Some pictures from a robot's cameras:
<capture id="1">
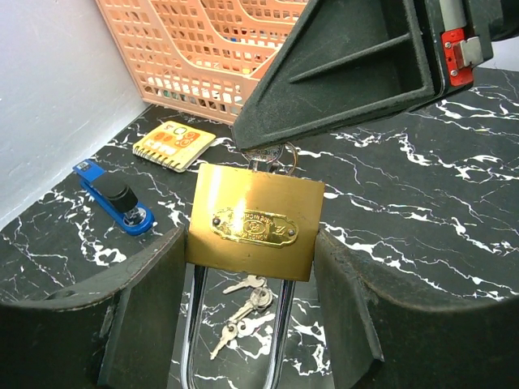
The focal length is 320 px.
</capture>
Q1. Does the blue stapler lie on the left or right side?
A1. left

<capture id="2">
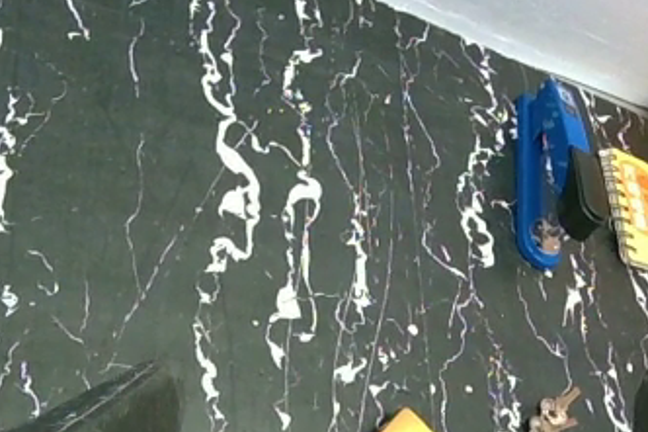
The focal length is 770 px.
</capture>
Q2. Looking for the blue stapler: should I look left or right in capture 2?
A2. right

